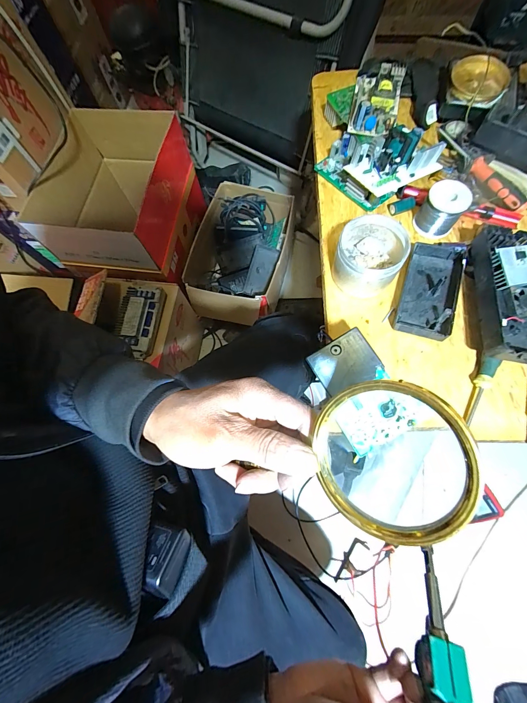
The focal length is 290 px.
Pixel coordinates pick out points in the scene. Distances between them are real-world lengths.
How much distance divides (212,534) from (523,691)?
85.9 cm

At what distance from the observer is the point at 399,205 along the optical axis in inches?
16.83

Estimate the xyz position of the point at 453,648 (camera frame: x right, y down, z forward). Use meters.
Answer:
(0.146, 0.227, 0.223)

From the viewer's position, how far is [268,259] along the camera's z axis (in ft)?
2.98

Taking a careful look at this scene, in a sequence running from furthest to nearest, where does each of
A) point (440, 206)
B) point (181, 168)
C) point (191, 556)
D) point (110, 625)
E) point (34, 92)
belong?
point (181, 168) > point (34, 92) > point (440, 206) > point (191, 556) > point (110, 625)

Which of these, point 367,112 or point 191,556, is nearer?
point 191,556

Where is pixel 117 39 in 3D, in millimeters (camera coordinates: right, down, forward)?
(-520, -1106, 1034)

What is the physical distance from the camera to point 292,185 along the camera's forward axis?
1.14 meters

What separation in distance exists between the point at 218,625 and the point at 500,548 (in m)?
0.79

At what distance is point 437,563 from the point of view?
0.68 m

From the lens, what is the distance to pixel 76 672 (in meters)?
0.21

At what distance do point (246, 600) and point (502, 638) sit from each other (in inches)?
27.89

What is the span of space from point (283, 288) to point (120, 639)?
91.7 cm

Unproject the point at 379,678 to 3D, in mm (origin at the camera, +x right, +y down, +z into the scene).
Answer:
(98, 277, 247)

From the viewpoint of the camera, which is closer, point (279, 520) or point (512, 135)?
point (512, 135)

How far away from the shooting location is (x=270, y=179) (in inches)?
46.10

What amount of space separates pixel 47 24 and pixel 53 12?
245mm

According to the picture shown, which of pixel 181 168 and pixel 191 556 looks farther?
pixel 181 168

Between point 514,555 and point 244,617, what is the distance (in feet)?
2.56

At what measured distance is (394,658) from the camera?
0.23 m

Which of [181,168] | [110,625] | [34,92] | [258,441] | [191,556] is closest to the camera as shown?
[258,441]

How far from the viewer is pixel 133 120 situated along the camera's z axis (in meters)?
0.73

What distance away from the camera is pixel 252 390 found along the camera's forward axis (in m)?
0.21
